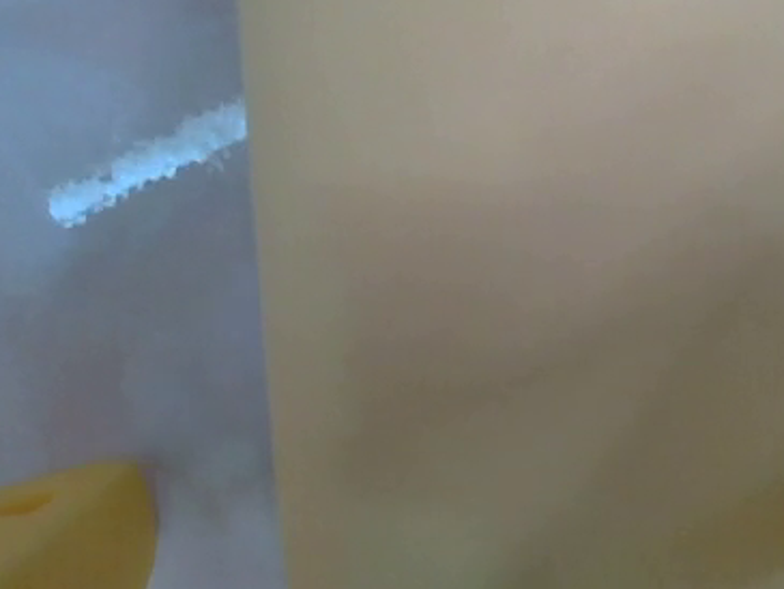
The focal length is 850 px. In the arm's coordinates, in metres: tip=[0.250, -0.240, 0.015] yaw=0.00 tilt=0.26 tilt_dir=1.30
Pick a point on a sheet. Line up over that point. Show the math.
Sheet: pixel (671, 108)
Spot straight below the gripper: (491, 505)
Error right in the picture: about 0.018 m
Error up in the picture: about 0.044 m
Picture right, in the arm's axes = (cos(yaw), sin(yaw)) = (cos(0.00), sin(0.00)) = (1.000, 0.000)
Picture up, in the arm's axes = (-sin(yaw), cos(yaw)) = (0.000, 1.000)
Move = error right * picture right + error up * picture up = 0.018 * (1.000, 0.000) + 0.044 * (0.000, 1.000) = (0.018, 0.044) m
New position = tip + move = (0.250, -0.240) + (0.018, 0.044) = (0.268, -0.196) m
Distance to move = sqrt(0.018^2 + 0.044^2) = 0.048 m
Lined up to begin with (within 0.02 m)? 0.048 >= 0.02, so no
